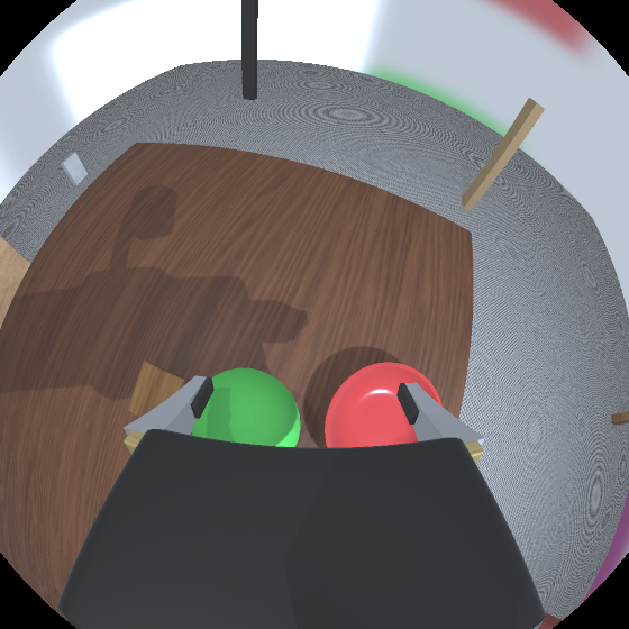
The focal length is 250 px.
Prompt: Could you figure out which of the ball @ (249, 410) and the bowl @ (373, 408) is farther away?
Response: the bowl

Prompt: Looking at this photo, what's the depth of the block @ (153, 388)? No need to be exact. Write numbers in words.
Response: thirteen centimetres

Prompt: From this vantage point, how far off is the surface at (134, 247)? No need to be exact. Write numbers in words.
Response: twenty-one centimetres

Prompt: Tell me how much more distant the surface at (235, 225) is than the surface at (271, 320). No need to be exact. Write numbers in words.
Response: three centimetres

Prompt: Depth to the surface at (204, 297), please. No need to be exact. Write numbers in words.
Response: twenty centimetres

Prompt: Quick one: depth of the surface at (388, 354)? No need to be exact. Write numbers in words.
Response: nineteen centimetres

